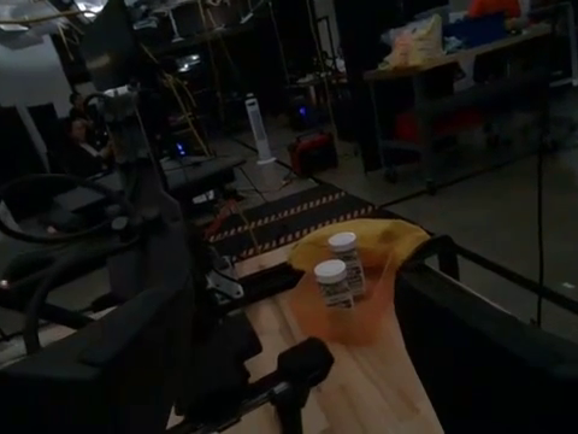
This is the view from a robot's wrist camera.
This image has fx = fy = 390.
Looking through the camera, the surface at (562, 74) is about 340cm away.
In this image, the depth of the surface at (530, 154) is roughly 346cm.
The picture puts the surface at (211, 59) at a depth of 489cm.
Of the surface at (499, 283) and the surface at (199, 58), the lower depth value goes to the surface at (499, 283).
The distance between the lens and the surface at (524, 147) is 349cm.
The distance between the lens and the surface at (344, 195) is 338cm.
